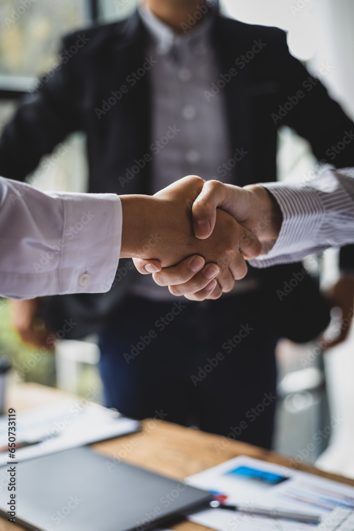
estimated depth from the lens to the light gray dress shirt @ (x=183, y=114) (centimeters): 151.4
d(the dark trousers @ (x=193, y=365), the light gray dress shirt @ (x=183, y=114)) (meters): 0.528
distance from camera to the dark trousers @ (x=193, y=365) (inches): 61.8
